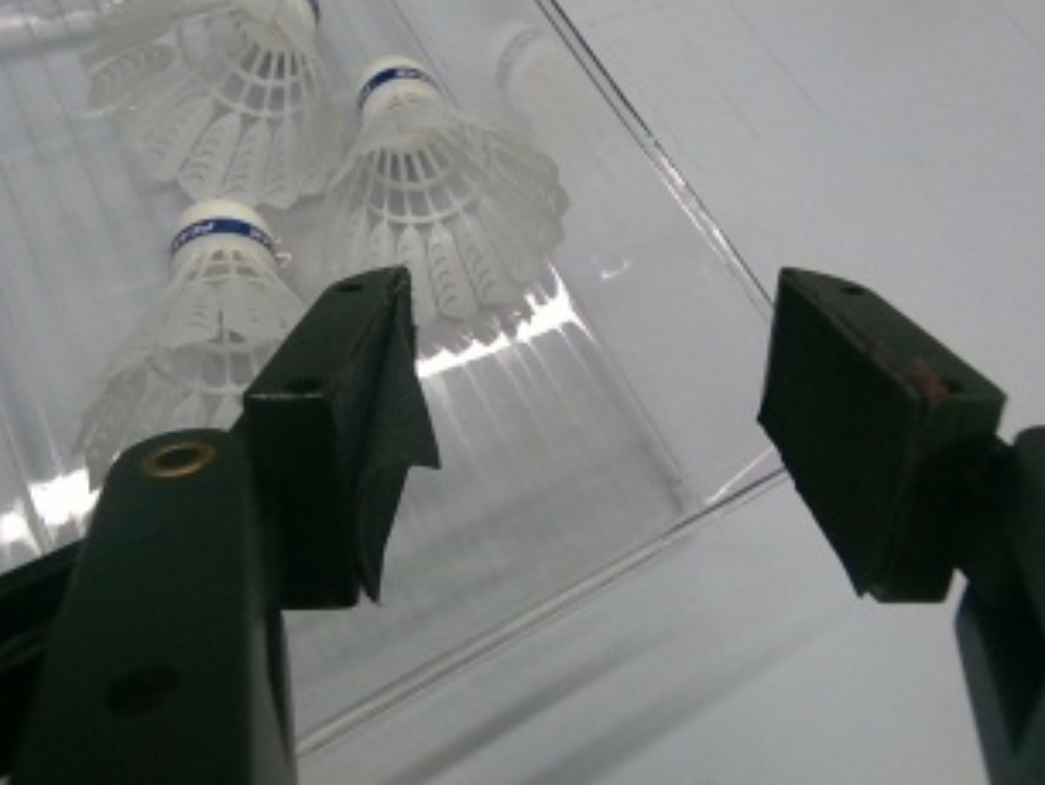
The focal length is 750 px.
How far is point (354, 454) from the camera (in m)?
0.086
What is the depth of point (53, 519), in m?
0.180
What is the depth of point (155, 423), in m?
0.186
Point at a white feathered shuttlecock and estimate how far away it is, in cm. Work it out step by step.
Location: (447, 200)
Endpoints: (350, 153), (547, 271)
Span in the image = √((547 − 350)² + (271 − 153)²) = 230 px
Actual span ≈ 6.3 cm
Distance from the camera = focal length × actual span / span in the image = 750 × 6.3 / 230 = 20.5 cm
